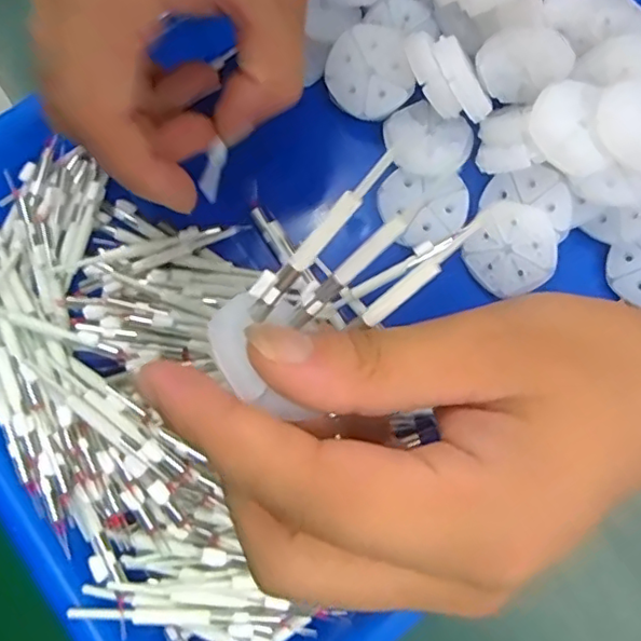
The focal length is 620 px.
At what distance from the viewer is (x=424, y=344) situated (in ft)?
0.507

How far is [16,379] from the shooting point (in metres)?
0.248

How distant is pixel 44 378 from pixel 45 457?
0.028m

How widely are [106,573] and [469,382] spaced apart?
5.90 inches

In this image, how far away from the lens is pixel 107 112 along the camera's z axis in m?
0.190

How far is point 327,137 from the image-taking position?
0.270 meters

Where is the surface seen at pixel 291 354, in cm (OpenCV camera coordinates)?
(-0.6, 0.7, 14.9)

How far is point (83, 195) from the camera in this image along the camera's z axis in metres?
0.264

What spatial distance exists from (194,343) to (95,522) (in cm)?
7.0

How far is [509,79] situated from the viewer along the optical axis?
0.793 feet

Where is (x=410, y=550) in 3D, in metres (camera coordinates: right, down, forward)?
(0.020, 0.049, 0.140)

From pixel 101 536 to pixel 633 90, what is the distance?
256mm

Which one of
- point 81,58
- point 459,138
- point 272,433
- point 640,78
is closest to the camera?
point 272,433

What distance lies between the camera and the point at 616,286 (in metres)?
0.250

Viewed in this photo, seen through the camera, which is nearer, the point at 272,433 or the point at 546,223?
the point at 272,433

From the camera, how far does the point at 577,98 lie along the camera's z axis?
0.736 feet

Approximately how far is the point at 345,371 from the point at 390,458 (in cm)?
2.2

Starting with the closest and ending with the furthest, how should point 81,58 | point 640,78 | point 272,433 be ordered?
point 272,433 < point 81,58 < point 640,78

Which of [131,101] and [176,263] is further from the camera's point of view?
[176,263]

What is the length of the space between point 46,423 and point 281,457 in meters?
0.135

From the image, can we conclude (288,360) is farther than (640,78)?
No

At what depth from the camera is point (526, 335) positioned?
15.5cm

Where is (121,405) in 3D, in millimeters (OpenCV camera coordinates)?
(-71, 29, 237)
